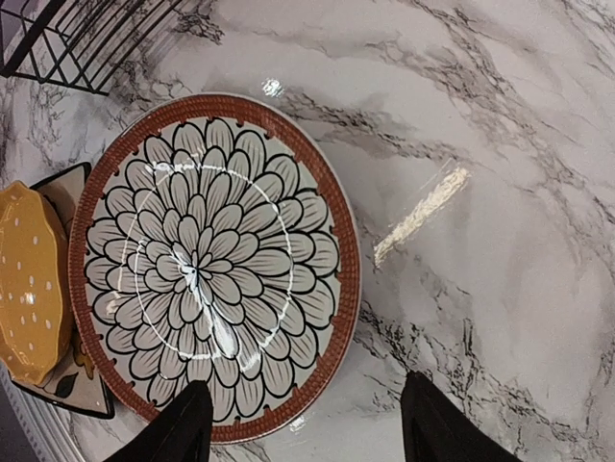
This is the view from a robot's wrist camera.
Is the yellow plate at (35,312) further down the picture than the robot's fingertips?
Nope.

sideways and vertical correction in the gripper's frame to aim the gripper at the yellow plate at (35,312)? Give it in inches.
Shift 9.8 in left and 3.4 in down.

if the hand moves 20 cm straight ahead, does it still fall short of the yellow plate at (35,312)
Nope.

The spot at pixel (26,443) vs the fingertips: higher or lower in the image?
In the image, the spot at pixel (26,443) appears lower than the fingertips.

